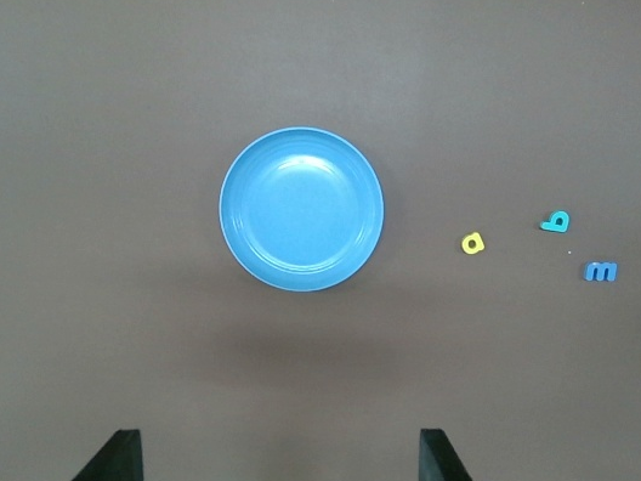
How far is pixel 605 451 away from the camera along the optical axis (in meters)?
0.642

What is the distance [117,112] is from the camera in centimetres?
57.6

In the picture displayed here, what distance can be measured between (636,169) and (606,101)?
0.092m

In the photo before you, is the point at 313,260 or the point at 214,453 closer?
the point at 313,260

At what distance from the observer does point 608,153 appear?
0.579 meters

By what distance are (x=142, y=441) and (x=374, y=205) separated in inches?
18.14

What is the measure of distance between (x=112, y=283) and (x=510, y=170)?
52.7cm

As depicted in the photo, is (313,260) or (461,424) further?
(461,424)

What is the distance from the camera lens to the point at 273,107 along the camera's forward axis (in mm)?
574

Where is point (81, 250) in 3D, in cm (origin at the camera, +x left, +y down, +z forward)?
(31.1, 1.3, 60.4)

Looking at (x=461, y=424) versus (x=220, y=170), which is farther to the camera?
(x=461, y=424)

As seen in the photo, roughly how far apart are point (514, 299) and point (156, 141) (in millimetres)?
496

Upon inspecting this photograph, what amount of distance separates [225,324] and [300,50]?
355 millimetres

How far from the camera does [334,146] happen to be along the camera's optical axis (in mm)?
567

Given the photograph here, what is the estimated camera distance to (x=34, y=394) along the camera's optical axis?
63.7cm

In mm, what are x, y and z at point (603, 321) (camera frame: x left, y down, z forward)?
(-370, 106, 612)

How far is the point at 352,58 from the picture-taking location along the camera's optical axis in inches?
22.21

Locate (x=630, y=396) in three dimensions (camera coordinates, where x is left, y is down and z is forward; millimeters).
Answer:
(-419, 211, 629)

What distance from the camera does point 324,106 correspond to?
57.3cm

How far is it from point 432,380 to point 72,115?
1.880 feet

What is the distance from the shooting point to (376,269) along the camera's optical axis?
0.604 metres
